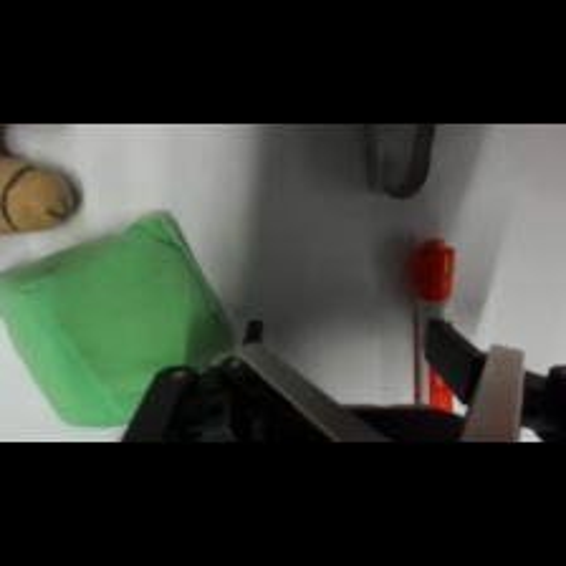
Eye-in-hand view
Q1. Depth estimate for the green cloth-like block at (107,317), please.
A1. About 5.0 inches.

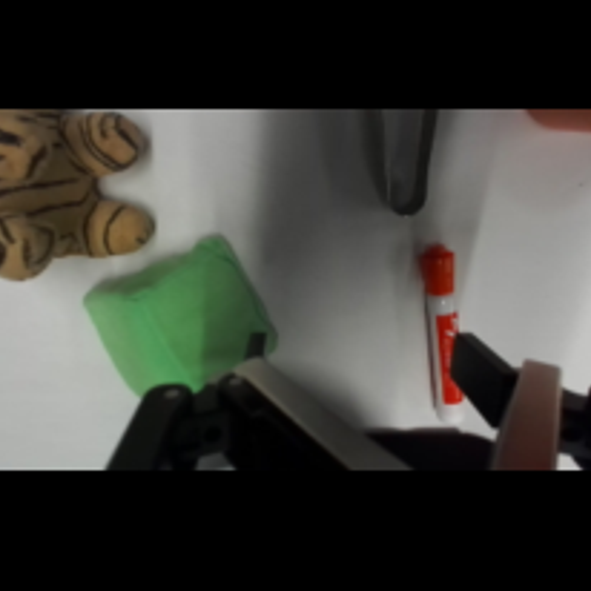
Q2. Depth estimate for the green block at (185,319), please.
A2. About 7.6 inches.

